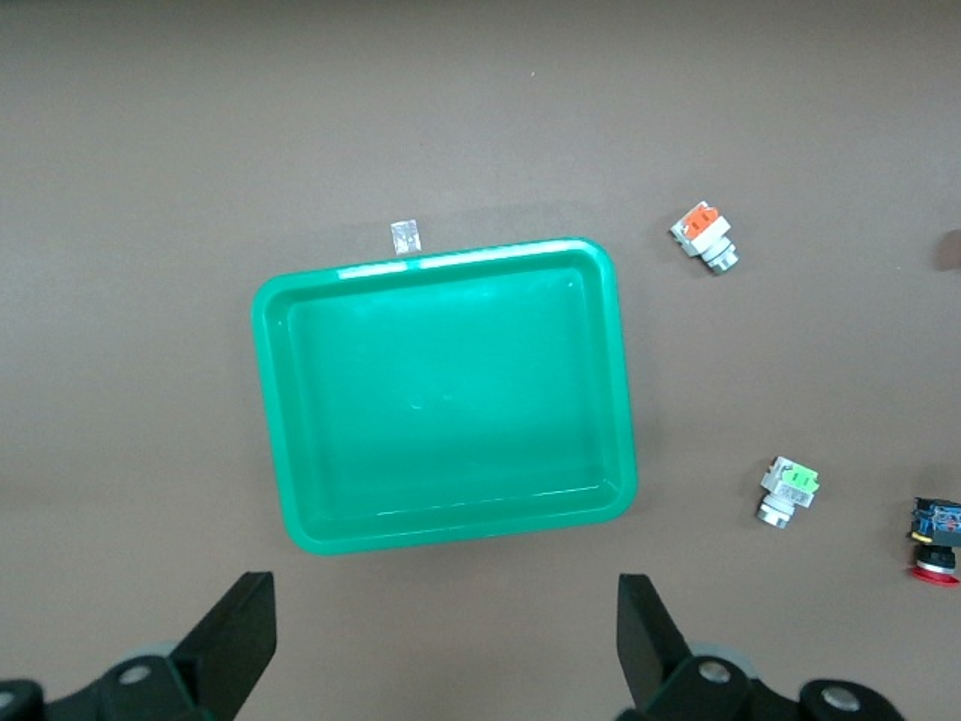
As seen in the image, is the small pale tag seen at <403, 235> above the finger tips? yes
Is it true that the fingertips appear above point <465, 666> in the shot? yes
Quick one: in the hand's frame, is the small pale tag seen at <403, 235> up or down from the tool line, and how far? up by 0.152 metres
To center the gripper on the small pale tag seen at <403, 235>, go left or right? left
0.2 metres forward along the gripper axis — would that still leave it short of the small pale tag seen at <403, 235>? yes
